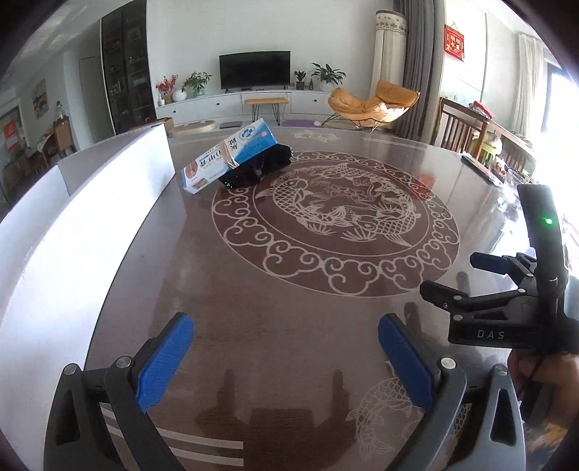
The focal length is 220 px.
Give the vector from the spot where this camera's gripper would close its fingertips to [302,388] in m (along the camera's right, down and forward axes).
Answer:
(0.013, 0.059, 0.001)

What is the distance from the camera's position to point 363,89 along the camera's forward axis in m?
2.199

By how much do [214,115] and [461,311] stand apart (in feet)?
9.847

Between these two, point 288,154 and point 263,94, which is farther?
point 263,94

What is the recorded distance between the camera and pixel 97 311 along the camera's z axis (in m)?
0.157

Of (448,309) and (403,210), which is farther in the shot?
(403,210)

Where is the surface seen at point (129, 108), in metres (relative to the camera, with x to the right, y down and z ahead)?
(-2.175, -2.020, 2.091)

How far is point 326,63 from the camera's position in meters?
1.993

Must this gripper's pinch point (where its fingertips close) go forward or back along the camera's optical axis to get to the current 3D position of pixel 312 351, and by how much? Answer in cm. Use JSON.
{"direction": "forward", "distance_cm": 2.1}

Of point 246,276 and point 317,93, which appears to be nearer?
point 246,276

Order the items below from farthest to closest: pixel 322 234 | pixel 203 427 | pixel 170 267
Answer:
pixel 322 234
pixel 170 267
pixel 203 427

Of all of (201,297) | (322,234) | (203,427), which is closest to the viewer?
(203,427)

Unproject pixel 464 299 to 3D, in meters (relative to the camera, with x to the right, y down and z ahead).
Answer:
(0.134, 0.035, 0.121)

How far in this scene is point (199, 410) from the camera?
0.118 meters

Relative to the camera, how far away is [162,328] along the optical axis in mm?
160

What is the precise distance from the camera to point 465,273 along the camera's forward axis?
19.8cm

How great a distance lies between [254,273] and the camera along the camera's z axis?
0.202 meters

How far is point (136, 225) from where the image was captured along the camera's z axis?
240 millimetres

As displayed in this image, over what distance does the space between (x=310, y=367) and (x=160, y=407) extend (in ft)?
0.380

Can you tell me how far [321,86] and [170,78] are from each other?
200.8 cm

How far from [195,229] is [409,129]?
2821 millimetres

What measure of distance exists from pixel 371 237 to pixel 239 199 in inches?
6.80

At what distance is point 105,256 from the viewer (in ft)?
0.586

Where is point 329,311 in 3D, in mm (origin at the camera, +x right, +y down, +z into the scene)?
(37, 49, 175)

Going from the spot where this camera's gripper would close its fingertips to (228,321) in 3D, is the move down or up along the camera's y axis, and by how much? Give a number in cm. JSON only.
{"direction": "down", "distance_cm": 2.1}

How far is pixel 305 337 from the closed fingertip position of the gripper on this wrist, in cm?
4.5

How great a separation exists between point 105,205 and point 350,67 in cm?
310.9
